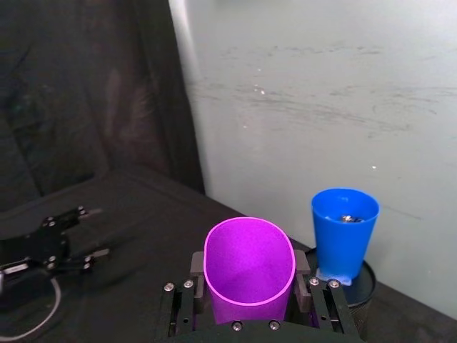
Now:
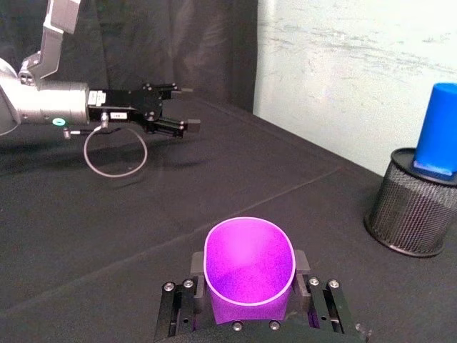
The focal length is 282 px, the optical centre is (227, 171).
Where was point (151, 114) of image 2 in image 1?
[51, 260]
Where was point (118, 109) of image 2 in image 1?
[14, 264]
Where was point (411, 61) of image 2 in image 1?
[326, 112]
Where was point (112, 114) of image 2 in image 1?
[8, 270]
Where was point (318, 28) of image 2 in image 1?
[239, 85]
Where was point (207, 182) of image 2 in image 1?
[133, 305]
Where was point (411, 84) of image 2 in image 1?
[332, 133]
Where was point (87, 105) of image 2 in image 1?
out of view
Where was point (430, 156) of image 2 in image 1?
[330, 267]
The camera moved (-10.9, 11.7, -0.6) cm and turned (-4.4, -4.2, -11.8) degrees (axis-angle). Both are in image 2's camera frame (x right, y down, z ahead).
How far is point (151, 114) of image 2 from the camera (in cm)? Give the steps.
Same point in image 1: (51, 260)
Lens distortion: small
With the camera's turn undone = (51, 260) rotated by (4.4, 4.2, 11.8) degrees = (70, 200)
Disparity in y = 200 - 114 = 86 px
Pixels from centre = 200 - 171 = 29 px
Depth = (focal length × move down - pixels from centre × move ahead) / disparity = (282 × 11.7 - 29 × (-0.6)) / 86 = (3299.4 - (-17.4)) / 86 = 3316.8 / 86 = 38.6 cm
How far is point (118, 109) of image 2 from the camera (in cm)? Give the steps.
Same point in image 1: (14, 264)
Lens distortion: small
With the camera's turn undone = (14, 264) rotated by (4.4, 4.2, 11.8) degrees = (37, 197)
Disparity in y = 197 - 109 = 88 px
Pixels from centre = 197 - 171 = 26 px
Depth = (focal length × move down - pixels from centre × move ahead) / disparity = (282 × 11.7 - 26 × (-0.6)) / 88 = (3299.4 - (-15.6)) / 88 = 3315 / 88 = 37.7 cm
